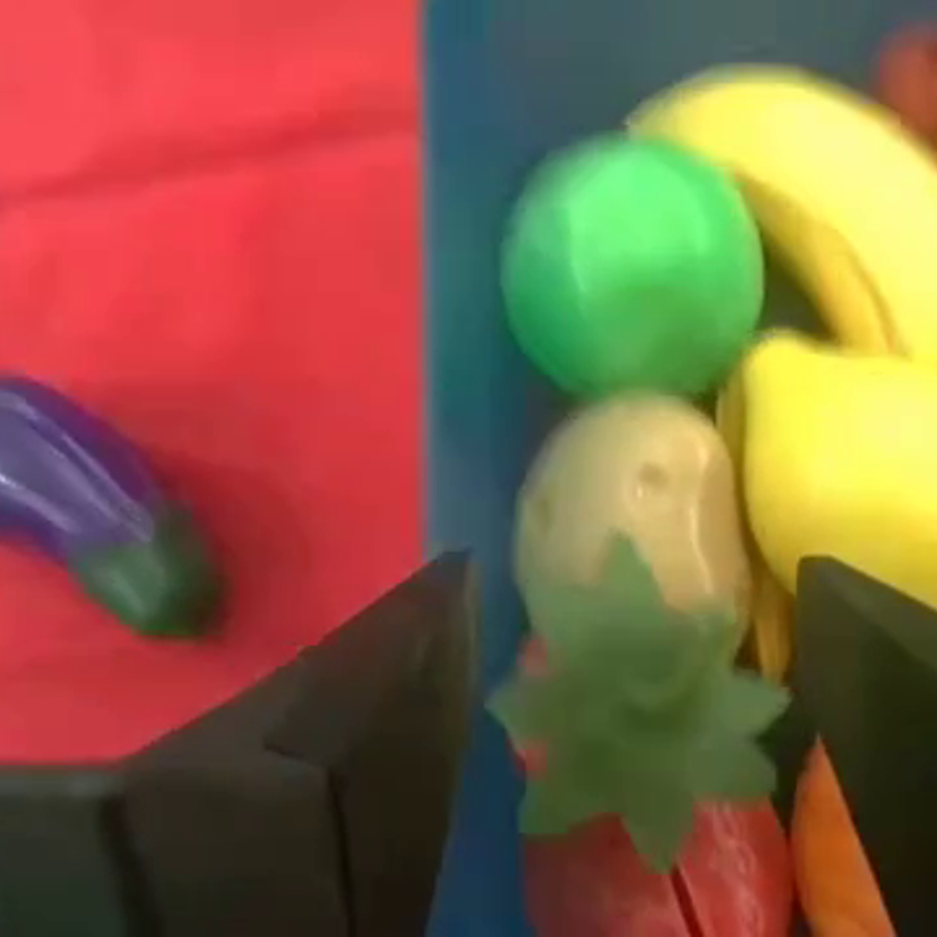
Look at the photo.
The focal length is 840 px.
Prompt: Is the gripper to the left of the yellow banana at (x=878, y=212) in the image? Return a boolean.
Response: true

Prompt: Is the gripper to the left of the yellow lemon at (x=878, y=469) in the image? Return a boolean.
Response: true

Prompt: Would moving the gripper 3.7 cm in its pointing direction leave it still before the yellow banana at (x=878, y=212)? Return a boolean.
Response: true

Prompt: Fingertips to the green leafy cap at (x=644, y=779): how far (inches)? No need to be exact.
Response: The fingertips are 1 in from the green leafy cap at (x=644, y=779).

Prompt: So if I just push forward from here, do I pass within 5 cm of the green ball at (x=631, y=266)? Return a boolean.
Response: true

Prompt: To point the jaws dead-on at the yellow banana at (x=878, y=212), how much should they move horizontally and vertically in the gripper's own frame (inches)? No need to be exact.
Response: To center the yellow banana at (x=878, y=212) on the tool axis, the gripper moves 2 in to the right and 2 in up.

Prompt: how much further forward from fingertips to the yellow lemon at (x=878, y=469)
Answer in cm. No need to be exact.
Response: 3 cm along the approach axis.

